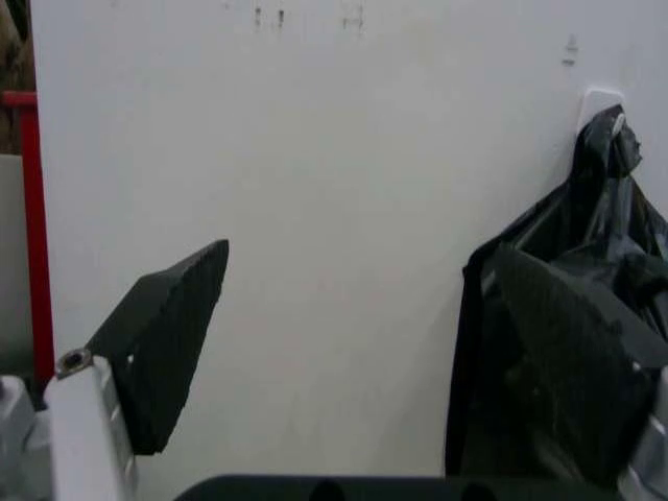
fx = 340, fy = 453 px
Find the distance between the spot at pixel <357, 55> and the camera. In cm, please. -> about 44.1 cm
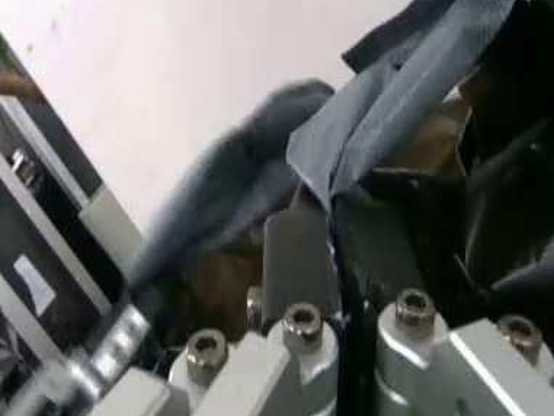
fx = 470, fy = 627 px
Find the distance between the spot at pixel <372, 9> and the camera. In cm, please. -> about 45.4 cm
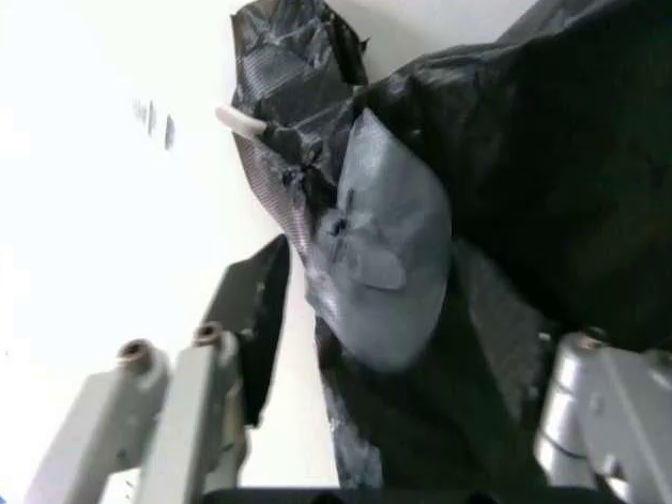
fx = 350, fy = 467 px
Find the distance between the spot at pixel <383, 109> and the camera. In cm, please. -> about 12.0 cm
